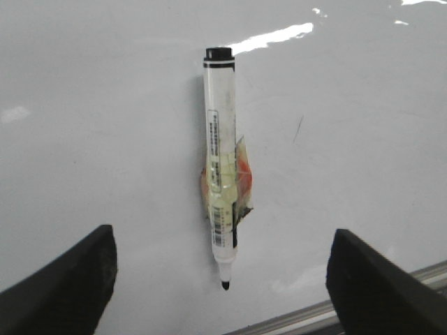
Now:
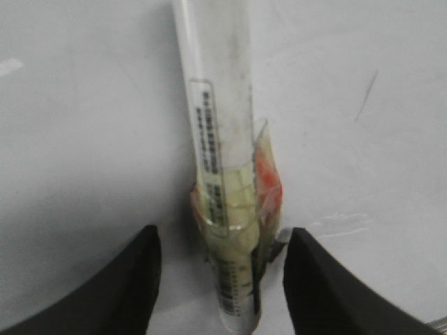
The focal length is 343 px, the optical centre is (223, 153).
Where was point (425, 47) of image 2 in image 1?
[328, 105]
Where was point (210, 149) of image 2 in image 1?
[215, 143]
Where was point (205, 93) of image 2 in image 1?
[214, 116]
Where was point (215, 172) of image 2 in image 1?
[216, 154]
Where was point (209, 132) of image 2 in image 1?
[215, 134]
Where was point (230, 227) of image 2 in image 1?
[222, 186]
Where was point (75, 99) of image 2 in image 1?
[146, 119]
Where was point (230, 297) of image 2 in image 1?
[220, 233]
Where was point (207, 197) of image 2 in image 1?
[211, 169]
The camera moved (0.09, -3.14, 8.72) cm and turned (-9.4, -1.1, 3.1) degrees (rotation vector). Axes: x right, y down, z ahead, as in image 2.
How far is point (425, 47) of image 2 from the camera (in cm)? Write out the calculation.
In image 1: (328, 105)
Lens distortion: small
With the camera's turn undone = (328, 105) rotated by (9.4, 1.1, -3.1) degrees = (335, 39)
Parallax in x = 335 − 425 = -90 px
Pixels from centre = 335 − 223 = 112 px
Depth = (focal length × move right − pixels from centre × move ahead) / parallax = (343 × 0.09 − 112 × 8.72) / (-90) = (30.87 − 976.64) / (-90) = -945.77 / (-90) = 10.5 cm
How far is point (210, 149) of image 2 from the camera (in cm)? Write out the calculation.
In image 1: (215, 143)
Lens distortion: small
With the camera's turn undone = (215, 143) rotated by (9.4, 1.1, -3.1) degrees = (219, 86)
Parallax in y = 86 − 149 = -63 px
Pixels from centre = 86 − 153 = -67 px
Depth = (focal length × move down − pixels from centre × move ahead) / parallax = (343 × (-3.14) − (-67) × 8.72) / (-63) = (-1077.02 − (-584.24)) / (-63) = -492.78 / (-63) = 7.8 cm
